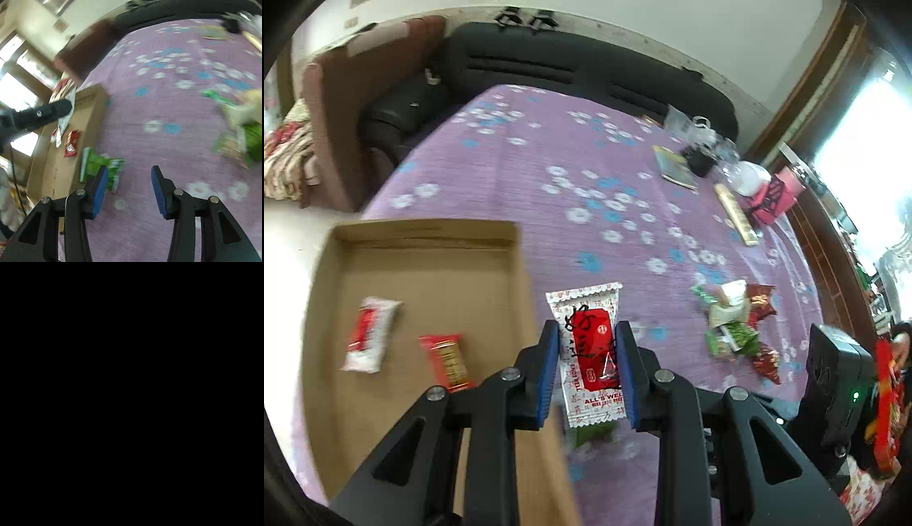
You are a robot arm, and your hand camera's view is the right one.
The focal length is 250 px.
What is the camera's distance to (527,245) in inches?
10.01

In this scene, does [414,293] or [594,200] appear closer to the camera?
[414,293]

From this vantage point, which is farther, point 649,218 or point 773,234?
point 773,234

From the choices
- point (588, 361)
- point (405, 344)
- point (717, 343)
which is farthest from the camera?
point (717, 343)

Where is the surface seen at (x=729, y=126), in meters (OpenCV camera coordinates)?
(0.911, -0.881, 1.194)

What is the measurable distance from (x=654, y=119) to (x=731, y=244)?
1052mm

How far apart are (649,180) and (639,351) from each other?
1.181 ft

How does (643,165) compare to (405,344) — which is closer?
(405,344)

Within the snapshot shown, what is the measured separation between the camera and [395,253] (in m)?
0.19

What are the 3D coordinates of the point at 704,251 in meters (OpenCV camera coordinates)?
(0.175, -0.022, 0.338)

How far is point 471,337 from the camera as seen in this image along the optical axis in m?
0.18

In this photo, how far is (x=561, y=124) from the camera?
413 millimetres

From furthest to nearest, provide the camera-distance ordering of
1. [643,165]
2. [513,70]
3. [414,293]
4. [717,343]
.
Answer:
[513,70], [643,165], [717,343], [414,293]

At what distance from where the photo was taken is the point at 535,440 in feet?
0.52

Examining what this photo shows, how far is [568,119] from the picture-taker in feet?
1.41

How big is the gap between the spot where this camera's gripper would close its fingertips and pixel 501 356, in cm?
9.6

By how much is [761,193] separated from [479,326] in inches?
23.16

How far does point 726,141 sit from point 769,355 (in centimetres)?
126.7

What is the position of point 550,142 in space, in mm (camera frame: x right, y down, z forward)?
(-57, -202, 368)

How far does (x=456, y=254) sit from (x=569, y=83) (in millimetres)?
1255

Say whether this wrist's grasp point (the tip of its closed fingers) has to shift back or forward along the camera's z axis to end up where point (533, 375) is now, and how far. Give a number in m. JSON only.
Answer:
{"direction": "back", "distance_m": 0.052}

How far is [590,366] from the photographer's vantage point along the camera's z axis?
0.11m

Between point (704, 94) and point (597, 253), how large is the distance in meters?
1.46

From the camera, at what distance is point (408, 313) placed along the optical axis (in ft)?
0.56

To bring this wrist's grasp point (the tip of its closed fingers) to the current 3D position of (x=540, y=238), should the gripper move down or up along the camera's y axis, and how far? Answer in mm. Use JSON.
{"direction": "up", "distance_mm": 65}

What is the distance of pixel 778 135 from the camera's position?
109.4 cm

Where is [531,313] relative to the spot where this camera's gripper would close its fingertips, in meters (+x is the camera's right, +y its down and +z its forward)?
(-0.043, 0.002, 0.060)
